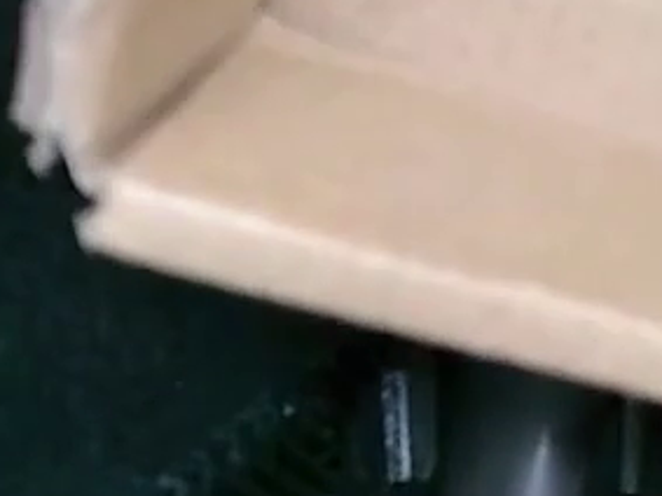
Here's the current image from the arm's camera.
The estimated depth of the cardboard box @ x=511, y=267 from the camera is 9.4 centimetres.
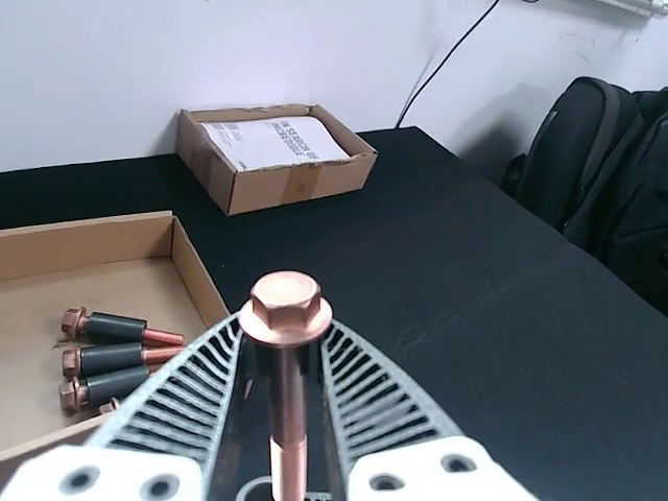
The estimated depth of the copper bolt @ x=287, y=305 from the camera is 10.6 centimetres.
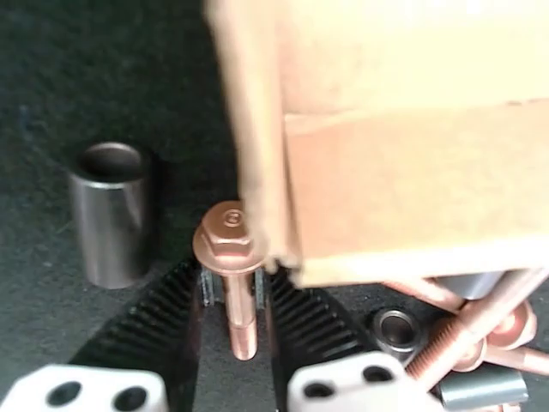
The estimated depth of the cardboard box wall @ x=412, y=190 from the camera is 8.1 centimetres.
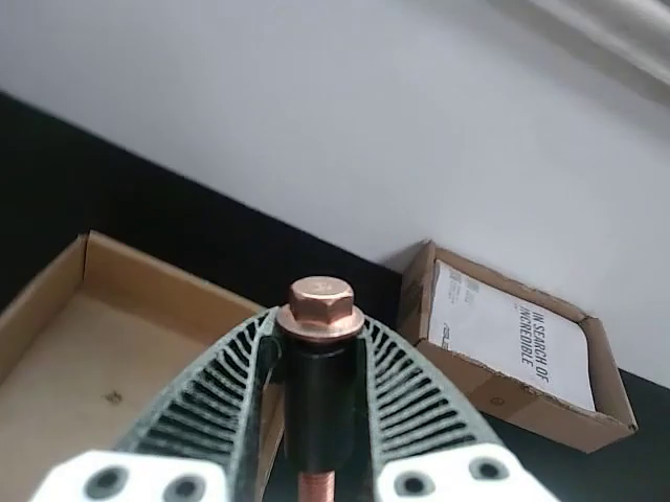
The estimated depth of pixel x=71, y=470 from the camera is 7.4 centimetres.
